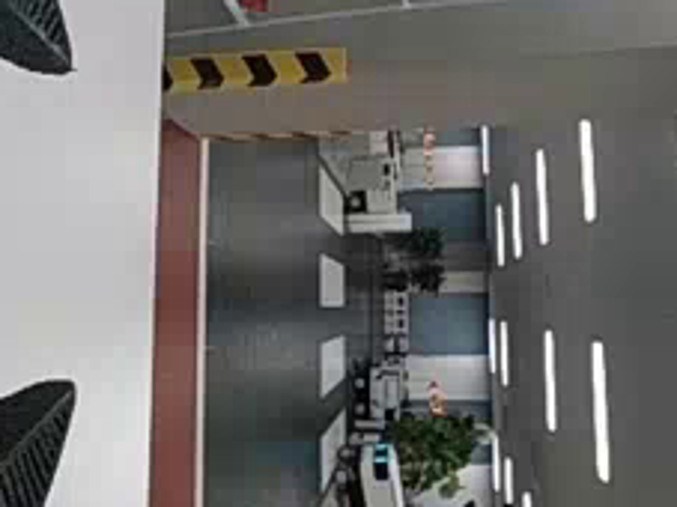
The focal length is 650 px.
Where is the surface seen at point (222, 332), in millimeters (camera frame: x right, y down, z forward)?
(-629, 422, 3497)

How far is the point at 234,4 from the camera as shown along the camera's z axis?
2.018 m

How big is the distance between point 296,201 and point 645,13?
3911 millimetres

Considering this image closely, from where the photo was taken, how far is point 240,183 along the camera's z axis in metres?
3.847

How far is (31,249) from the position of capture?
393 millimetres

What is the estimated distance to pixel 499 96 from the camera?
8.158 ft

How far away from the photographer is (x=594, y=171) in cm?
633.4

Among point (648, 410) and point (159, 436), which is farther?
point (648, 410)

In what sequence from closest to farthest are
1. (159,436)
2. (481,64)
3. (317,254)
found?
1. (481,64)
2. (159,436)
3. (317,254)

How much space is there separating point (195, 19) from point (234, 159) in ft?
5.066

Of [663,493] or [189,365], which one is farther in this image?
[663,493]

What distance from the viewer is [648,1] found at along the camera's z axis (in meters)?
2.057

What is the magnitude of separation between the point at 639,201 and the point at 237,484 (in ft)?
12.014

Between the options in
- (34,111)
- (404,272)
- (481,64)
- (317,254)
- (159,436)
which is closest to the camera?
(34,111)

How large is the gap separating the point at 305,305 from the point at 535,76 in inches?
162.13

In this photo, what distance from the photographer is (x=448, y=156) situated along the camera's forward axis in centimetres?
1270.1

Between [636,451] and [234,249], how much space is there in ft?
12.449

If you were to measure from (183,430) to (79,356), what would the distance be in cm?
261.3

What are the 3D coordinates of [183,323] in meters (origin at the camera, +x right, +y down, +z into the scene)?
(-0.700, 0.313, 2.916)

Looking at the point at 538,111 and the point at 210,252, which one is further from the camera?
the point at 210,252

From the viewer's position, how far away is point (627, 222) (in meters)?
5.385

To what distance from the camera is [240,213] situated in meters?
3.840

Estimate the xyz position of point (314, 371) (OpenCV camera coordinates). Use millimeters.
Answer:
(-249, 1181, 6592)
